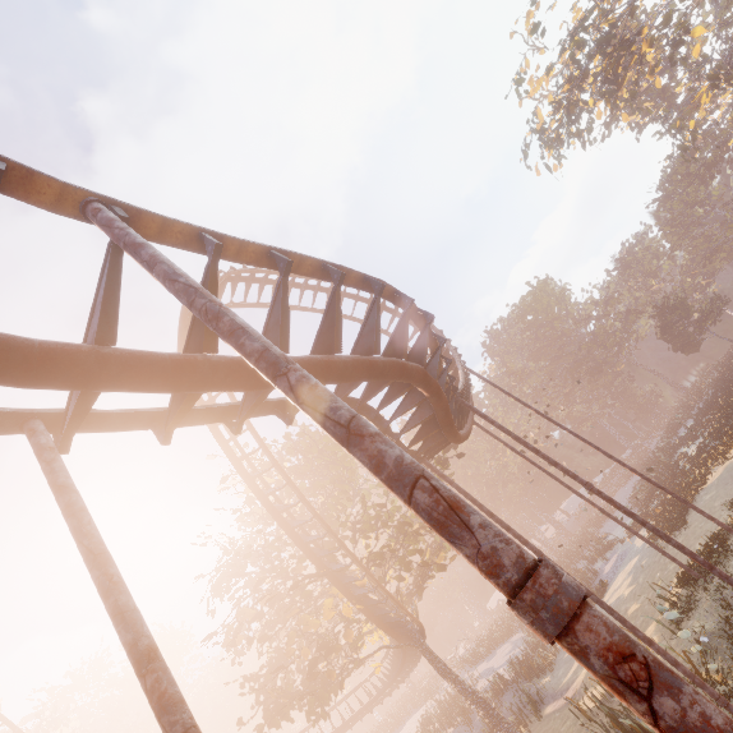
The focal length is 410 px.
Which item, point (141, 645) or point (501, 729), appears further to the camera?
point (501, 729)

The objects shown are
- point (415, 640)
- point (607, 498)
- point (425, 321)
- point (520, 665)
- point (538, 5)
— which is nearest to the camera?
point (425, 321)

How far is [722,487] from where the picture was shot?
69.7 ft

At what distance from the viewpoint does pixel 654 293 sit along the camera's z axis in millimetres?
66011

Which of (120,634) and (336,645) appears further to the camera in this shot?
(336,645)

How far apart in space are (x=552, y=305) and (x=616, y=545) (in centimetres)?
3830

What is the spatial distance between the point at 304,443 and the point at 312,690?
11935mm

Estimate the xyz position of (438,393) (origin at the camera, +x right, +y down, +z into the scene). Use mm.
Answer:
(1381, 536, 7927)

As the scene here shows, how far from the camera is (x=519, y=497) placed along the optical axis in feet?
211

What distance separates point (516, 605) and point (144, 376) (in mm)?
3048

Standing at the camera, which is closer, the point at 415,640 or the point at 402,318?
the point at 402,318

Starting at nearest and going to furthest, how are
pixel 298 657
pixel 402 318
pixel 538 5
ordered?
pixel 402 318
pixel 298 657
pixel 538 5

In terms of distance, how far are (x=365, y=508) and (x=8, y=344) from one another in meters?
17.1

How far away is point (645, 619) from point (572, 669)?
6.58 meters

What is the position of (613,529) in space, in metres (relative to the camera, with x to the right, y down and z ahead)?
(26.63, 17.63, 44.84)

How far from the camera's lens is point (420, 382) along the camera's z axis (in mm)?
7064

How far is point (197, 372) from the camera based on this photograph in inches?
140

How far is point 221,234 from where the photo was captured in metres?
4.09

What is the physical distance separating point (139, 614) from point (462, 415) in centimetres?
1133

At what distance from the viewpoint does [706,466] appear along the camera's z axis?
2473 centimetres

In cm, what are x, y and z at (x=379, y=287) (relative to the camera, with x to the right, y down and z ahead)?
(19, -113, 592)

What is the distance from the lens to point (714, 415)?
109 feet

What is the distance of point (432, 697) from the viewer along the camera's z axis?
3960cm
